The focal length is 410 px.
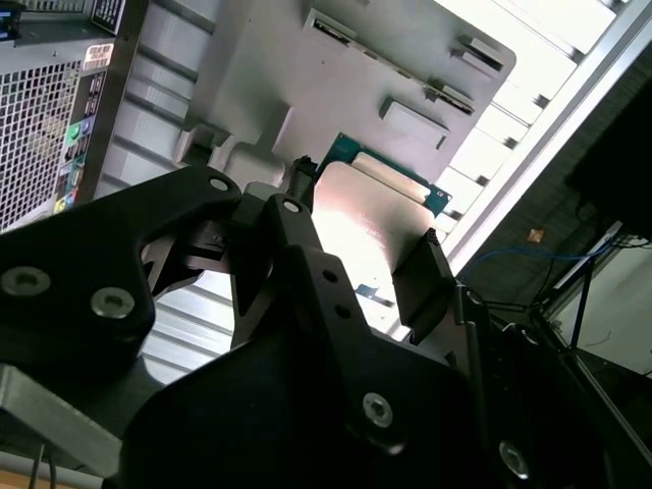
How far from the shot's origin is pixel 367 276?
149mm

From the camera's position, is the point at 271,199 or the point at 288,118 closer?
the point at 271,199

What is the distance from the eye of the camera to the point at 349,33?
0.951 ft

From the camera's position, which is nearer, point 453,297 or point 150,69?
point 453,297

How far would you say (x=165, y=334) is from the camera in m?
0.456

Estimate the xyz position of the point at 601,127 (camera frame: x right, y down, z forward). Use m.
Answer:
(0.785, -0.322, 1.131)

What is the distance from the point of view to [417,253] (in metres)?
0.146

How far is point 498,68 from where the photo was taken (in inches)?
11.53

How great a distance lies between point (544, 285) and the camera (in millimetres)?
1362

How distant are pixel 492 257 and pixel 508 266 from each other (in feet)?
0.241

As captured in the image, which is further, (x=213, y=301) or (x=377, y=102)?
(x=213, y=301)

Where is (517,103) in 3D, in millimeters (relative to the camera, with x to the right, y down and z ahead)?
(159, -114, 331)

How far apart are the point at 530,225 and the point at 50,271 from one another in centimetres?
140.5

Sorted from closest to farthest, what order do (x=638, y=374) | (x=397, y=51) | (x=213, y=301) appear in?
(x=397, y=51) → (x=213, y=301) → (x=638, y=374)

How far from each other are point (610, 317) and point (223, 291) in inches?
54.87

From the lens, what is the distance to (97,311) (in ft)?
0.208

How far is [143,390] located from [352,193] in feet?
0.333

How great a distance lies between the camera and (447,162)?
35.0 cm

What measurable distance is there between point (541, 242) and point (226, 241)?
1.410 m

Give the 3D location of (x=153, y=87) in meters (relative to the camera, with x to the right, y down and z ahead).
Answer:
(-0.136, -0.123, 0.319)

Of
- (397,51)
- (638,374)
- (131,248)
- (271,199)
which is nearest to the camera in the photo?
(131,248)

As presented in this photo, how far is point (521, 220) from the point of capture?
4.181 ft
